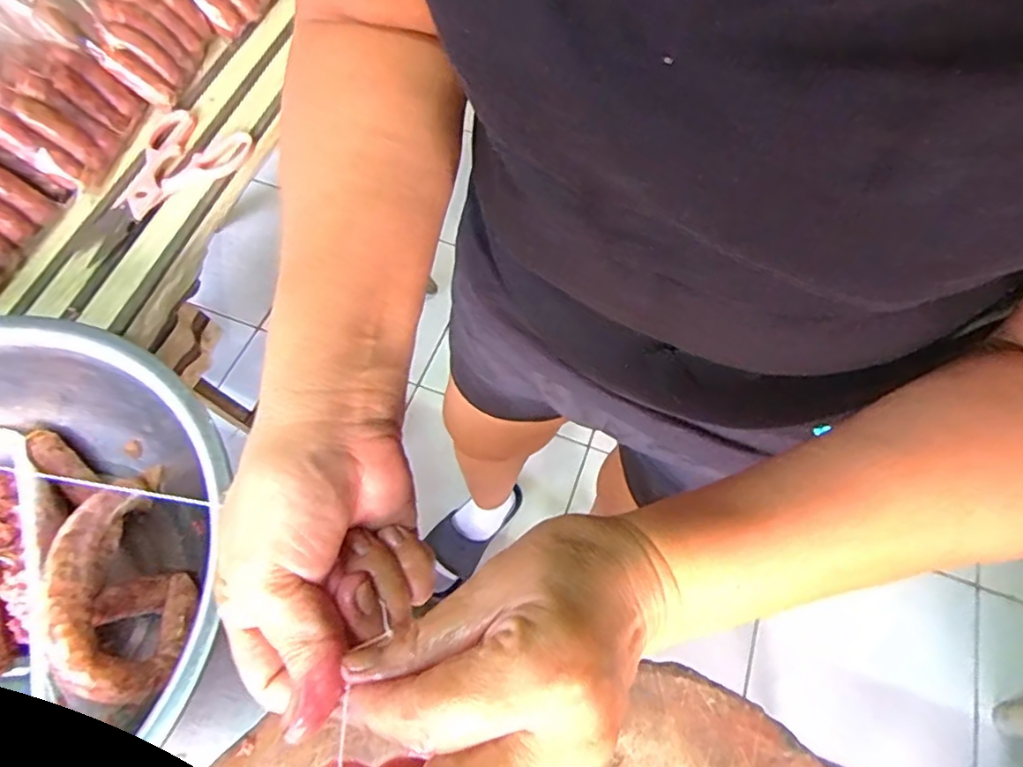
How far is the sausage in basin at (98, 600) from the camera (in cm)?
44.5
